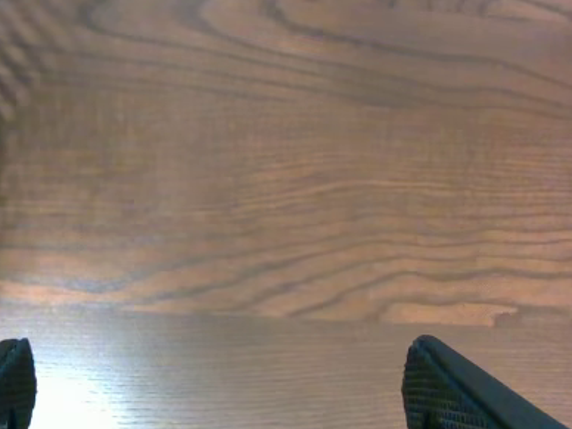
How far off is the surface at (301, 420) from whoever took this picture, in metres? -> ~0.412 m.
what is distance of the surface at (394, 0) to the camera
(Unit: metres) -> ~0.467 m.
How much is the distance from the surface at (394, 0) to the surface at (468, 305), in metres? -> ~0.290 m.
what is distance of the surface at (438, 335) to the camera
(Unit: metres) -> ~0.439 m.
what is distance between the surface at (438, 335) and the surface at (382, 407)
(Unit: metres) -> ~0.079 m.
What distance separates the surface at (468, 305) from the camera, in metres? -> ~0.446 m.
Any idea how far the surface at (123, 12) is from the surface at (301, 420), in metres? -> ~0.396 m.
